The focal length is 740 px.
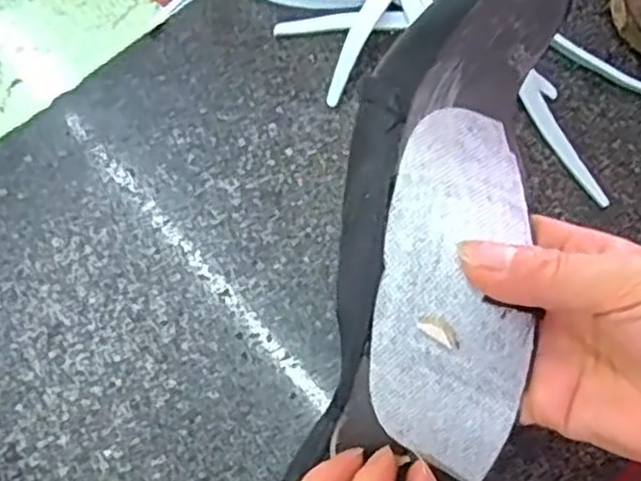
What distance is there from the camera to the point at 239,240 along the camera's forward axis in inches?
14.91

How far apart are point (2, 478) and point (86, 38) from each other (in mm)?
258

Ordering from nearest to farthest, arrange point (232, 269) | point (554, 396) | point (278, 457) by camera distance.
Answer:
point (554, 396) → point (278, 457) → point (232, 269)

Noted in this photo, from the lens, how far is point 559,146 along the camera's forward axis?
384 mm

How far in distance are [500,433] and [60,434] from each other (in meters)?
0.204

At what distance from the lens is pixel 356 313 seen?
263 mm

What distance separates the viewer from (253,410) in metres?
0.347

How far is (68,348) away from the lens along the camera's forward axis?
0.363 meters

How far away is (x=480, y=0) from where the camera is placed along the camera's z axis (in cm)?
26.4

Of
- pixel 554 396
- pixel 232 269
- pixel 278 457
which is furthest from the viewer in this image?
pixel 232 269

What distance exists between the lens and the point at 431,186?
26.5cm

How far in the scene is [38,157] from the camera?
40.1 centimetres

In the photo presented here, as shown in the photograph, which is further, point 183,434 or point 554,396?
point 183,434

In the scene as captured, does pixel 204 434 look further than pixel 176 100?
No

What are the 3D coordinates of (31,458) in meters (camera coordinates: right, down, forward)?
(-0.132, 0.100, 0.345)

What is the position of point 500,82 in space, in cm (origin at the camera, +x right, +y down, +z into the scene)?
(7.5, -6.5, 30.8)

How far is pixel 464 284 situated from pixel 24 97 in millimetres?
312

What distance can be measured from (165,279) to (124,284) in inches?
0.80

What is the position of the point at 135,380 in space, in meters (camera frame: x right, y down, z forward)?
(-0.087, 0.067, 0.355)

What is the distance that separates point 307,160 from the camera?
39.2 centimetres

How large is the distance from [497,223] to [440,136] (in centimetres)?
4.1

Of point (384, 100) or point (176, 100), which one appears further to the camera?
point (176, 100)

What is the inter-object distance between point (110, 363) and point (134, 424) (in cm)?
3.2
